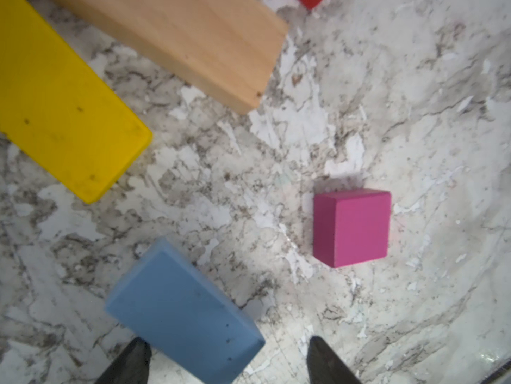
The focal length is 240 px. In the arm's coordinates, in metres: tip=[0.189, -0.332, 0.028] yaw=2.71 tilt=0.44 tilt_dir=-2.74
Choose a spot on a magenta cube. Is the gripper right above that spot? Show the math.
Magenta cube: pixel (352, 227)
Going straight down, the gripper lands at: (223, 346)
Error right in the image ≈ 0.058 m
Error up in the image ≈ 0.042 m
Image right, in the arm's axes = (cos(yaw), sin(yaw)) = (cos(2.71), sin(2.71)) = (-0.908, 0.418)
Image up, in the arm's axes = (-sin(yaw), cos(yaw)) = (-0.418, -0.908)
Move = error right × image right + error up × image up = 0.058 × (-0.908, 0.418) + 0.042 × (-0.418, -0.908) = (-0.070, -0.014) m
New position = tip + move = (0.189, -0.332) + (-0.070, -0.014) = (0.119, -0.346) m
Length of the move = √((-0.070)² + (-0.014)²) = 0.071 m
Lined up (within 0.02 m)? 0.071 ≥ 0.02, so no
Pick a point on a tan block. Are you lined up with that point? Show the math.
Tan block: pixel (186, 44)
Going straight down, the gripper lands at: (223, 346)
Error right in the image ≈ -0.013 m
Error up in the image ≈ 0.102 m
Image right, in the arm's axes = (cos(yaw), sin(yaw)) = (cos(2.71), sin(2.71)) = (-0.908, 0.418)
Image up, in the arm's axes = (-sin(yaw), cos(yaw)) = (-0.418, -0.908)
Move = error right × image right + error up × image up = -0.013 × (-0.908, 0.418) + 0.102 × (-0.418, -0.908) = (-0.031, -0.098) m
New position = tip + move = (0.189, -0.332) + (-0.031, -0.098) = (0.158, -0.430) m
Length of the move = √((-0.031)² + (-0.098)²) = 0.103 m
Lined up (within 0.02 m)? 0.103 ≥ 0.02, so no
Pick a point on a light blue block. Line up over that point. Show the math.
Light blue block: pixel (181, 311)
Going straight down, the gripper lands at: (223, 346)
Error right in the image ≈ -0.016 m
Error up in the image ≈ 0.018 m
Image right, in the arm's axes = (cos(yaw), sin(yaw)) = (cos(2.71), sin(2.71)) = (-0.908, 0.418)
Image up, in the arm's axes = (-sin(yaw), cos(yaw)) = (-0.418, -0.908)
Move = error right × image right + error up × image up = -0.016 × (-0.908, 0.418) + 0.018 × (-0.418, -0.908) = (0.007, -0.023) m
New position = tip + move = (0.189, -0.332) + (0.007, -0.023) = (0.196, -0.355) m
Length of the move = √(0.007² + (-0.023)²) = 0.024 m
Lined up before the move (within 0.02 m)? 0.024 ≥ 0.02, so no
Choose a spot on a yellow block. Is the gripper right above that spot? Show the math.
Yellow block: pixel (21, 88)
Going straight down, the gripper lands at: (223, 346)
Error right in the image ≈ -0.058 m
Error up in the image ≈ 0.086 m
Image right, in the arm's axes = (cos(yaw), sin(yaw)) = (cos(2.71), sin(2.71)) = (-0.908, 0.418)
Image up, in the arm's axes = (-sin(yaw), cos(yaw)) = (-0.418, -0.908)
Move = error right × image right + error up × image up = -0.058 × (-0.908, 0.418) + 0.086 × (-0.418, -0.908) = (0.017, -0.102) m
New position = tip + move = (0.189, -0.332) + (0.017, -0.102) = (0.206, -0.434) m
Length of the move = √(0.017² + (-0.102)²) = 0.103 m
Lined up (within 0.02 m)? 0.103 ≥ 0.02, so no
